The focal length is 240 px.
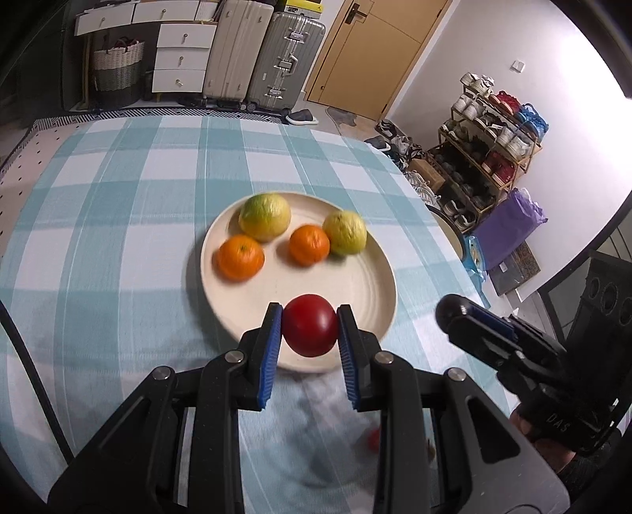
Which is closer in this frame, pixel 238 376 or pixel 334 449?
pixel 238 376

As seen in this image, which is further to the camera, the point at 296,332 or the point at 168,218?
the point at 168,218

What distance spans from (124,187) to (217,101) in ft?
5.611

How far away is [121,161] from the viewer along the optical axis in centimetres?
27.7

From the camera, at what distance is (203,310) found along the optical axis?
0.214m

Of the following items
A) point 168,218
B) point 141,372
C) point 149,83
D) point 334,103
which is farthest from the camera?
point 334,103

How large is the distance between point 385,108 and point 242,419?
3.050m

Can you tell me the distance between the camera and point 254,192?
0.338 meters

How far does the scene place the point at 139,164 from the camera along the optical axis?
0.287 meters

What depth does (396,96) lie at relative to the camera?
2306mm

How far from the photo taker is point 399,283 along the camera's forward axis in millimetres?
333

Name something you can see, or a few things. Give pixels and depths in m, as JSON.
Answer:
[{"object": "red fruit", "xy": [310, 331], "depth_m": 0.116}, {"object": "cream plate", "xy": [356, 285], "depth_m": 0.295}]

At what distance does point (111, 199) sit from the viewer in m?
0.237

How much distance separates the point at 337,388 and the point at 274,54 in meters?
1.866

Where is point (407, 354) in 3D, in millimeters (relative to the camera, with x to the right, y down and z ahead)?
(119, 132, 262)

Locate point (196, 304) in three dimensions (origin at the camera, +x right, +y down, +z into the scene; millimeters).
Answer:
(-111, 56, 214)

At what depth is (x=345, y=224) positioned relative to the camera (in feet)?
0.922

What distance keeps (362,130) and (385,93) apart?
692mm
